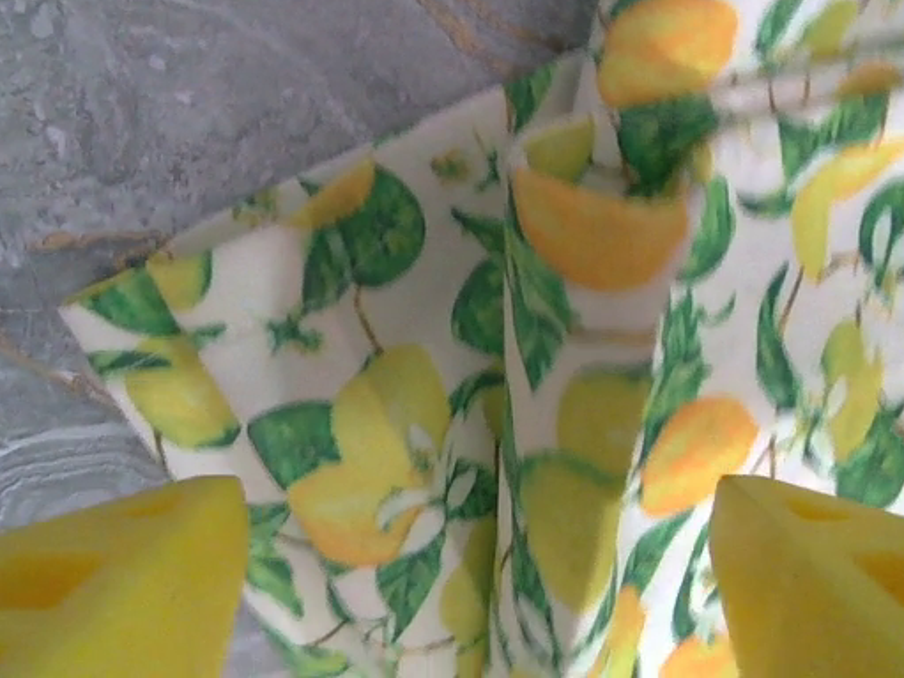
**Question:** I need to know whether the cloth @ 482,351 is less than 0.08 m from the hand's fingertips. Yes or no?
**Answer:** yes

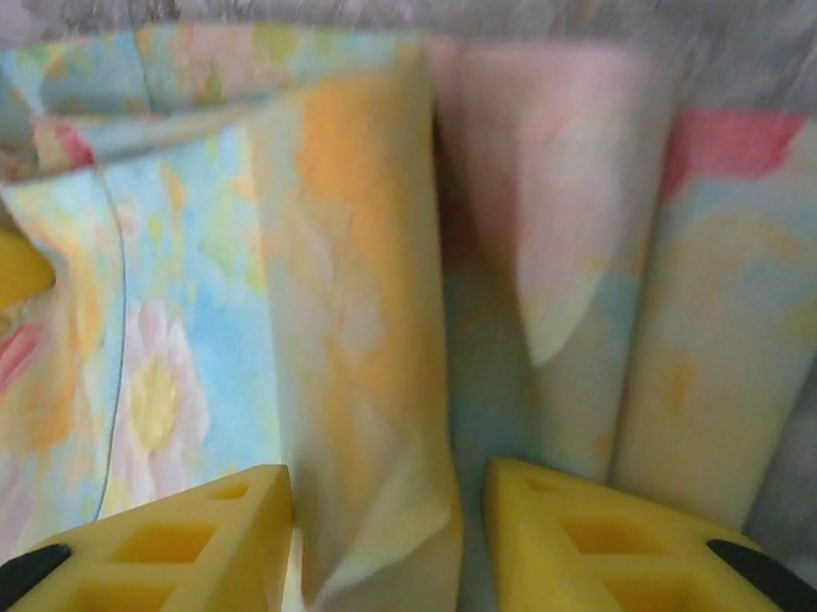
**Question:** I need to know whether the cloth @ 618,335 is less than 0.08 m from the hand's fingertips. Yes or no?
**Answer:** yes

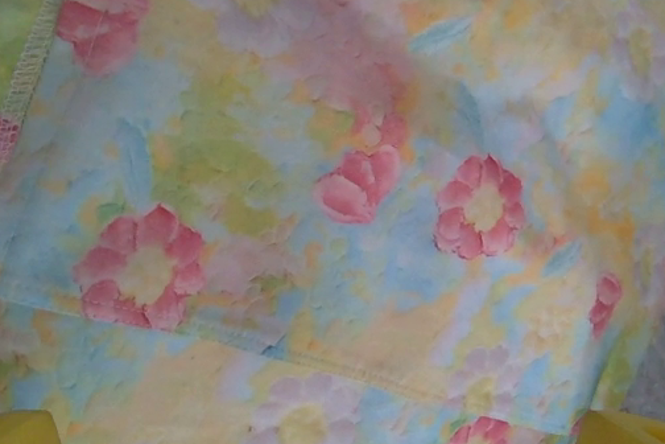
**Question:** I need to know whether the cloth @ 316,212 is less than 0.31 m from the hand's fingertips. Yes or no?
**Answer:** yes

